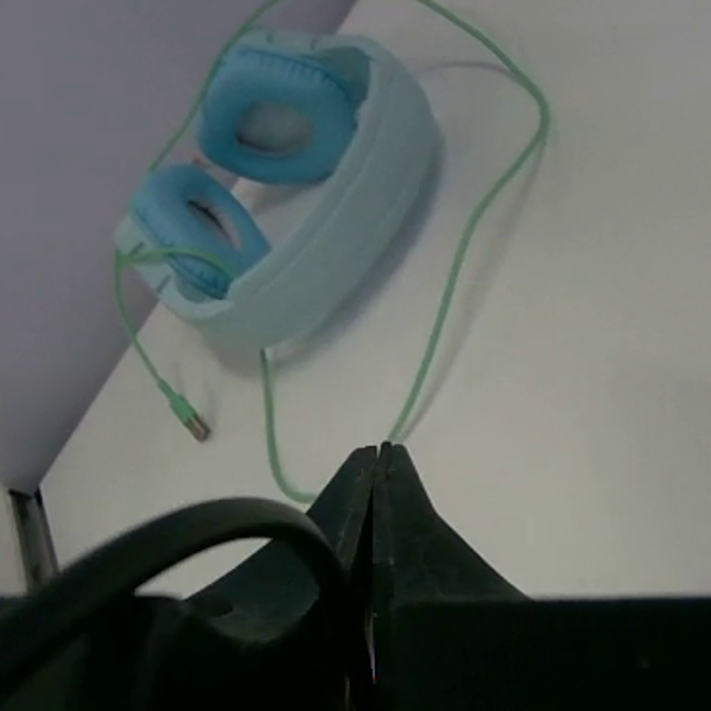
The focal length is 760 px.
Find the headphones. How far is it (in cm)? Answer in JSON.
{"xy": [323, 116], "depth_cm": 44.1}
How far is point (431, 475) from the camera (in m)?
0.30
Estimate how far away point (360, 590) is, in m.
0.08
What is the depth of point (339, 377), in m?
0.38
